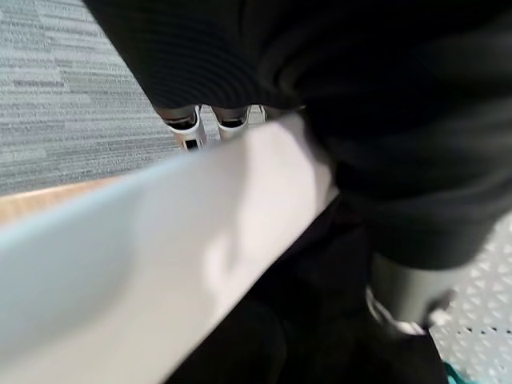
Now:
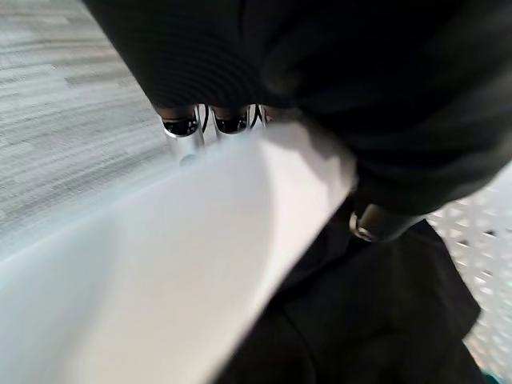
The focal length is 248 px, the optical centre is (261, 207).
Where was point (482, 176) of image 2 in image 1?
on the gripper
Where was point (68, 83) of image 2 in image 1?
hidden
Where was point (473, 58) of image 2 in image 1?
on the gripper
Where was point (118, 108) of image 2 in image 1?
hidden
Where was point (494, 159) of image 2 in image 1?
on the gripper
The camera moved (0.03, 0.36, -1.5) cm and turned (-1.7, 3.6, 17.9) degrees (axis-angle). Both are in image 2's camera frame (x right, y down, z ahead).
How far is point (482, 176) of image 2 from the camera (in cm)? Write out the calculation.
Same point in image 1: it moves with the camera, so can't triangulate
Depth ~ 6.5 cm
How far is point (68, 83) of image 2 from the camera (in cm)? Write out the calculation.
Same point in image 1: hidden, so can't triangulate
Depth ~ 71.6 cm
